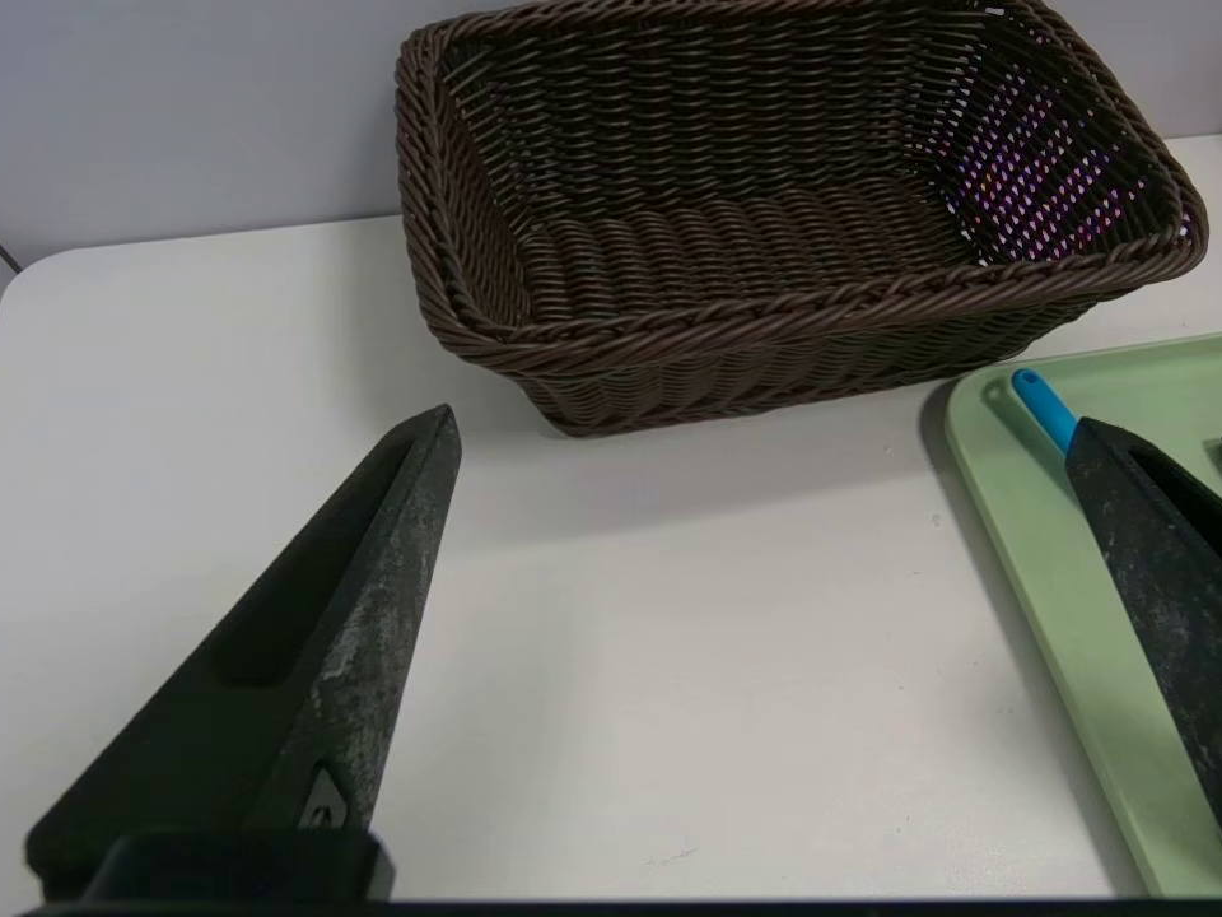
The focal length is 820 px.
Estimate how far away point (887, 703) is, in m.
0.303
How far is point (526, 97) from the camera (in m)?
0.381
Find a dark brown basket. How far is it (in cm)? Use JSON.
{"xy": [777, 217], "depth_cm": 43.2}
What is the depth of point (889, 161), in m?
0.448
